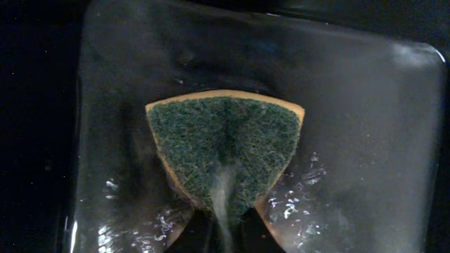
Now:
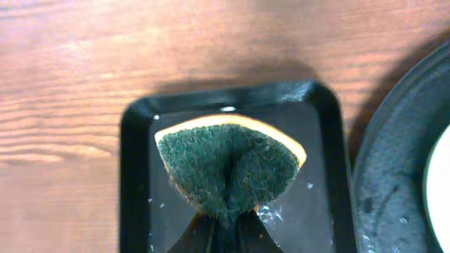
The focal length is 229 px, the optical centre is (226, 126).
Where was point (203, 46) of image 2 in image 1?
out of view
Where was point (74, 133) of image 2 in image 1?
out of view
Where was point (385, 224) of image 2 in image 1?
out of view
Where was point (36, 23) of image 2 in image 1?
out of view
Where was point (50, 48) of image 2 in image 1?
out of view
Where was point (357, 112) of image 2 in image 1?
out of view
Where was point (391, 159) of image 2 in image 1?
out of view
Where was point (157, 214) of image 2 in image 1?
[85, 227]
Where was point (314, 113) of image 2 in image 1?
[435, 76]
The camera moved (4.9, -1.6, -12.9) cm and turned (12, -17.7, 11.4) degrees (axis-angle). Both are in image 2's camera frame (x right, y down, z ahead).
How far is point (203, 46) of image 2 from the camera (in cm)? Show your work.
Same point in image 1: out of view, so can't triangulate
Depth by eye: about 24.7 cm
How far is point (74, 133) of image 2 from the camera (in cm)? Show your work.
Same point in image 1: out of view, so can't triangulate
Depth by eye: about 25.9 cm
